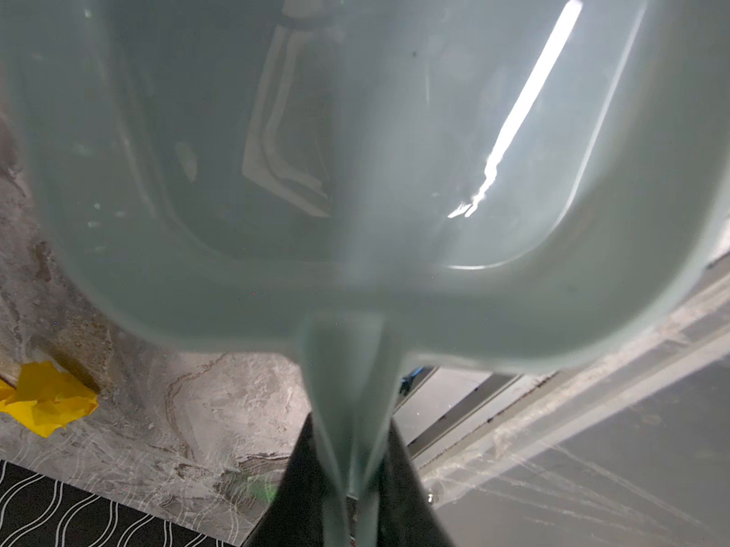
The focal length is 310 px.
- What is the Euclidean distance between pixel x=136, y=451 and pixel x=133, y=408?
Options: 8.8 in | 5.5 in | 14.0 in | 3.5 in
- 3.5 in
- If you stretched a string from pixel x=22, y=283 straight to pixel x=666, y=415, how long would it be?
Options: 4.3 in | 6.1 in | 8.5 in | 12.0 in
- 12.0 in
- Estimate depth: pixel x=232, y=469.
Options: 2.4 in | 5.0 in | 1.2 in | 10.3 in
- 10.3 in
